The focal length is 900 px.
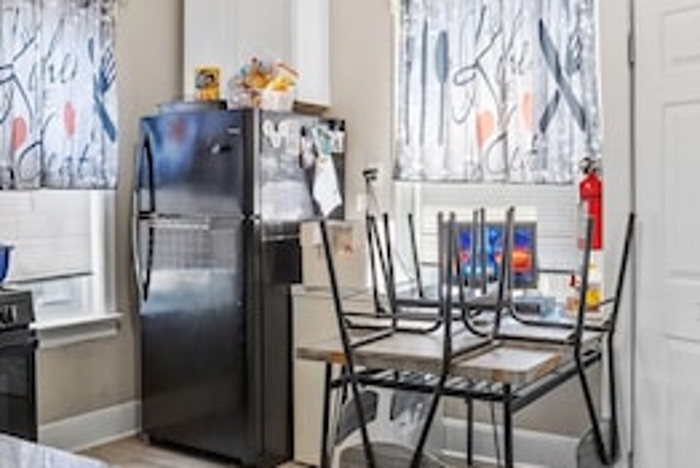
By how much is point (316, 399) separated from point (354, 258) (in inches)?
26.0

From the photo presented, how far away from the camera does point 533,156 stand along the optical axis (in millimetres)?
3915

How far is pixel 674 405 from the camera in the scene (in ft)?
9.88

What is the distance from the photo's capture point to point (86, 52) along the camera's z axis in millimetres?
4118

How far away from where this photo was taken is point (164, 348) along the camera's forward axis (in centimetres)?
415

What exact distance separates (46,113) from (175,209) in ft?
2.35

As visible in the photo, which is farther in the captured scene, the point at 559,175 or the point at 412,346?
the point at 559,175

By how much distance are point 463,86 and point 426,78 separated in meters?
0.19

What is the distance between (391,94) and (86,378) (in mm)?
1994

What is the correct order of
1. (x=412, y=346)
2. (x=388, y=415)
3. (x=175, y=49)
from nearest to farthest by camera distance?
(x=412, y=346)
(x=388, y=415)
(x=175, y=49)

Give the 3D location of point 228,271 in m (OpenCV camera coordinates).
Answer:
(-0.54, 0.16, 3.91)

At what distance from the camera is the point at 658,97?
3.06 metres

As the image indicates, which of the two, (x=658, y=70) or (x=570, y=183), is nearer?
(x=658, y=70)

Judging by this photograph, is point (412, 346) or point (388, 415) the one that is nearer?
point (412, 346)

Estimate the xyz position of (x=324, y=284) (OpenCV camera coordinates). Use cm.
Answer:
(-12, 22, 396)

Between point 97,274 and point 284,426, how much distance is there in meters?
1.20

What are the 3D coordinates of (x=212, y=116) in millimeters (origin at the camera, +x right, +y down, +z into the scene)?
(-614, -520, 3926)

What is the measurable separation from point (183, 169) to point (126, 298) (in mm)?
817

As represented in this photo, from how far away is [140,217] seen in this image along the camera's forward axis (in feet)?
13.8

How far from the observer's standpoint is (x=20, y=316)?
332cm

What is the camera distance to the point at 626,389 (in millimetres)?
3143

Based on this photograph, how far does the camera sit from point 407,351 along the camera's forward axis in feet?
8.81

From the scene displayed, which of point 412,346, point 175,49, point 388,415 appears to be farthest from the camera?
point 175,49
